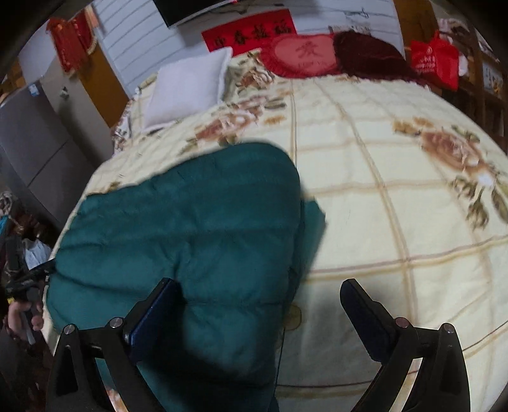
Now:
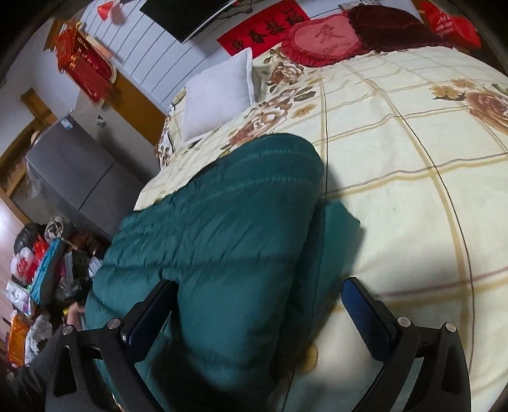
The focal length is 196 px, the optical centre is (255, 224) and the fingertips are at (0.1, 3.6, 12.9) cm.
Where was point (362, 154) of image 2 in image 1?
[325, 167]
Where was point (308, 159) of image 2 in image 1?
[292, 167]
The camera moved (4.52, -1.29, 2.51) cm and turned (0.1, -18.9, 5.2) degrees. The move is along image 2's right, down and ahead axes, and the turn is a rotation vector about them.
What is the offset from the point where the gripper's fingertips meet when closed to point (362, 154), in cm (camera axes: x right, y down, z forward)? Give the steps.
Same point in image 1: (325, 167)
Lens distortion: too large to triangulate
Depth ≈ 16.2 cm
Right of the camera ≈ 10.3 cm
Down from the camera ≈ -6.8 cm
From the fingertips = (right, down, depth) - fingertips = (10.3, -6.8, 16.2) - (0.1, 3.6, 12.9) = (10.2, -10.4, 3.3) cm
If I closed now, would that point be between the fingertips? no
